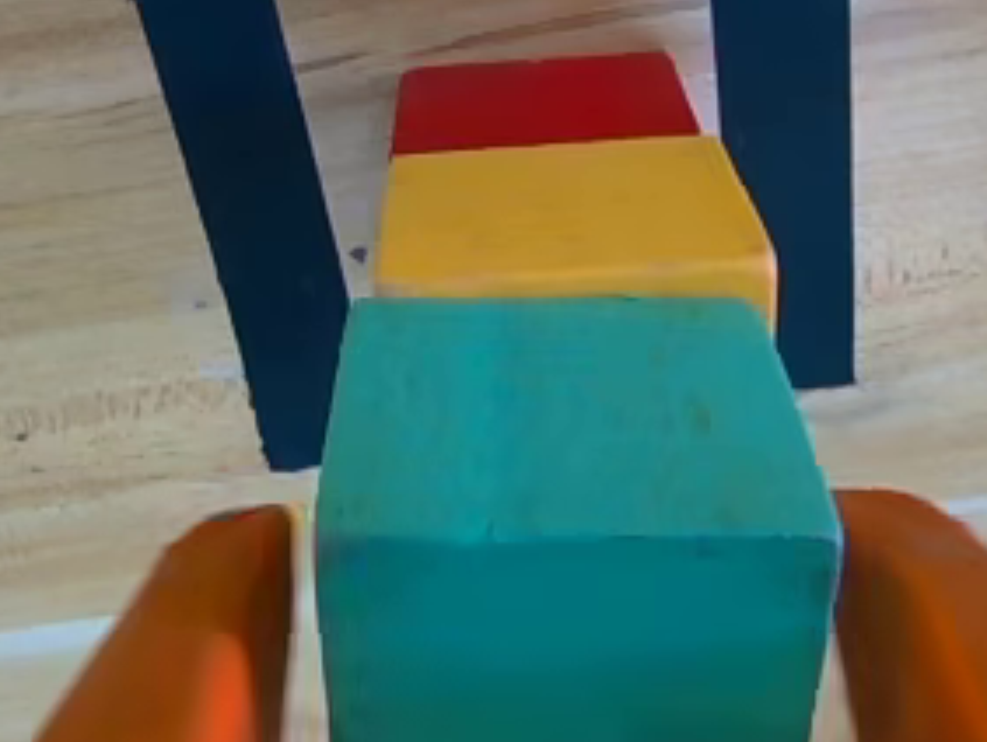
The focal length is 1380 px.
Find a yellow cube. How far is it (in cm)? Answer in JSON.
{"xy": [607, 218], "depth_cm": 14.7}
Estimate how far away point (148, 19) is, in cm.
20.1
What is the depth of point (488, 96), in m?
0.190
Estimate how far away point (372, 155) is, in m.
0.212
